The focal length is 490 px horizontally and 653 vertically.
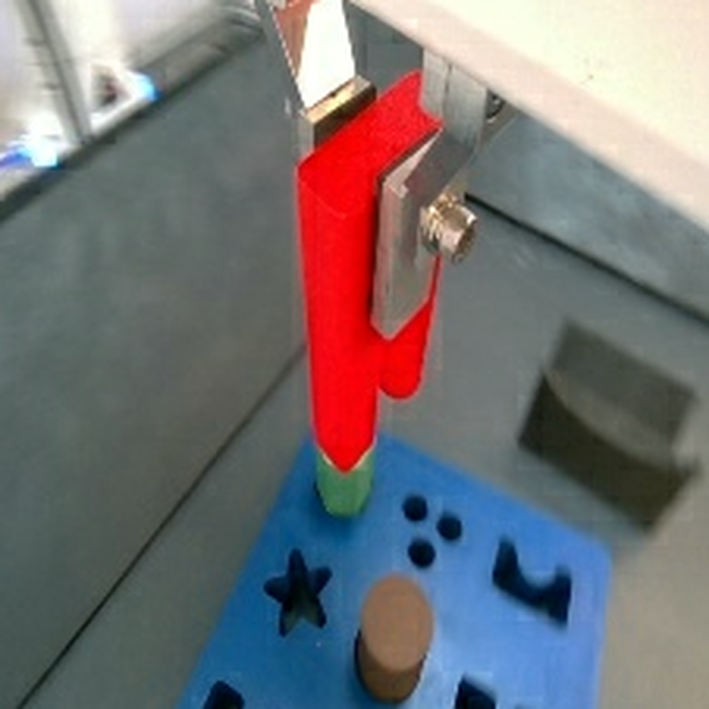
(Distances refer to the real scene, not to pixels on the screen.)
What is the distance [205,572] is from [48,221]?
9.28 inches

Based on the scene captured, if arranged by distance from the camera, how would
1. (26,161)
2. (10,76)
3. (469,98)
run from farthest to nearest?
(10,76)
(26,161)
(469,98)

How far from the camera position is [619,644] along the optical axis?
36.3 cm

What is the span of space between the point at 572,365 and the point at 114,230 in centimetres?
42.3

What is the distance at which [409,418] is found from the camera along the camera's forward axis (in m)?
0.46

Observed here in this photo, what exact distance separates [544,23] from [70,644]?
41.6 cm

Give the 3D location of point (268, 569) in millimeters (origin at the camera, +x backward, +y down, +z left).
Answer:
(-333, 111, 60)

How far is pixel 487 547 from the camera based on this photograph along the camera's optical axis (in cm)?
34.7

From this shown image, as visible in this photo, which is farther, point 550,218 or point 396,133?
point 550,218

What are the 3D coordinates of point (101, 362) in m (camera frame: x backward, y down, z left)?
(-0.375, 0.005, 0.198)

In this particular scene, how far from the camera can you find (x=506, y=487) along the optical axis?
428 mm

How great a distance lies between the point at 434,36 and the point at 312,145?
55 mm

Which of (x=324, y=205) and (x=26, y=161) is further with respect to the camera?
(x=26, y=161)

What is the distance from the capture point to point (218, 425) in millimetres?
432

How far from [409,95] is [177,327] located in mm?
321

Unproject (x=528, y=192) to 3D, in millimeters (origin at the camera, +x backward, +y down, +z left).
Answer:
(-603, -146, -209)

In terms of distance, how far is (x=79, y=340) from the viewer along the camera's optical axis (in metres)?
0.37

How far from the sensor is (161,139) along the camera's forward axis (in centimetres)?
42.0

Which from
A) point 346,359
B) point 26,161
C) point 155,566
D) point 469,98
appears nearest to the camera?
point 469,98

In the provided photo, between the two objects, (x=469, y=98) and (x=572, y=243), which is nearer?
(x=469, y=98)

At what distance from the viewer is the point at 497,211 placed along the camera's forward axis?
2.043 feet

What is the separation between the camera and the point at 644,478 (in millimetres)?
388

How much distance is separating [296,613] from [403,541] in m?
0.08
